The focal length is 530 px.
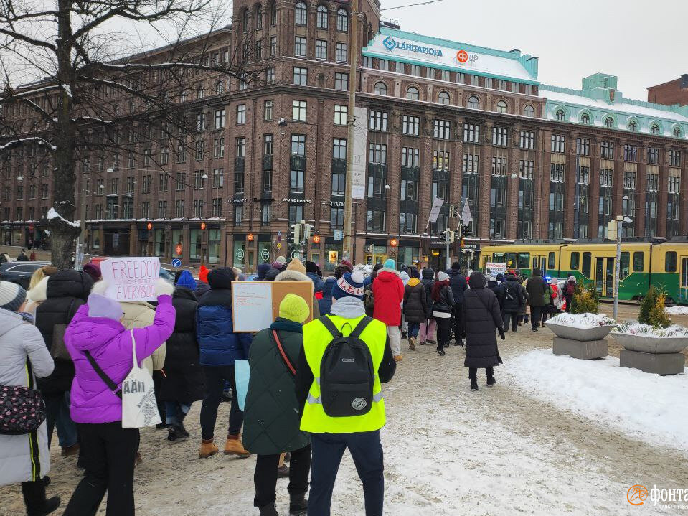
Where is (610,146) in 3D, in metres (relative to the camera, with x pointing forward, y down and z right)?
(60.91, -12.89, 30.74)

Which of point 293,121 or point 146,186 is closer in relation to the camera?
point 293,121

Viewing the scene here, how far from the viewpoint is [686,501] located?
4.86m

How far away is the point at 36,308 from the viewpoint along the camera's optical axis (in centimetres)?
522

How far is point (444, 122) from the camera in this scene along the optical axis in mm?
53840

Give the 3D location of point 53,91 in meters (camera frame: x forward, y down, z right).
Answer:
(10.31, -3.19, -5.56)

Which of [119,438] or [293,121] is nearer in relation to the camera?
[119,438]

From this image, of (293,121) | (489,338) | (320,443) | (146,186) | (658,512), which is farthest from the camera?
(146,186)

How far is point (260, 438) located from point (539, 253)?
32450 mm

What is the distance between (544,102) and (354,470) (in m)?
59.3

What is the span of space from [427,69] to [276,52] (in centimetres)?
1522

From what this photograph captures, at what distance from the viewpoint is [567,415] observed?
24.9 ft

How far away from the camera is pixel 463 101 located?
54090 mm

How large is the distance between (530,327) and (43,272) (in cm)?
1601

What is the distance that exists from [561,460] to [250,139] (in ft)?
157

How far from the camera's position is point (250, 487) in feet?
16.1

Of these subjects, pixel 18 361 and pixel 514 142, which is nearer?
pixel 18 361

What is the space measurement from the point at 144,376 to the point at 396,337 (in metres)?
7.61

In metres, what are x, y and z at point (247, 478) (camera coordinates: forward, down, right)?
(5.13, 2.11, -0.93)

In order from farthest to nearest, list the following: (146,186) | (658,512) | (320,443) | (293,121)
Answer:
(146,186) → (293,121) → (658,512) → (320,443)

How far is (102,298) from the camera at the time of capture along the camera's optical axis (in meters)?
3.65

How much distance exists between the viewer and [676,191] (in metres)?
64.0

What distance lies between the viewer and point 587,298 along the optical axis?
12920 mm
